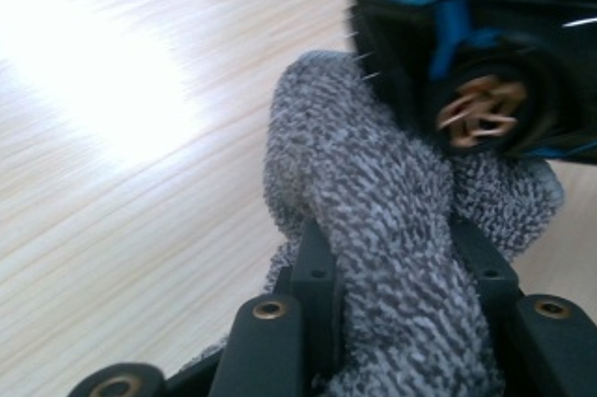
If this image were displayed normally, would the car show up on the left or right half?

Right

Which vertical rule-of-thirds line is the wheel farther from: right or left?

Left

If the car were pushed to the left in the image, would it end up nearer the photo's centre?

Yes

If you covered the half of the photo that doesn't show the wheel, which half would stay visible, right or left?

Right

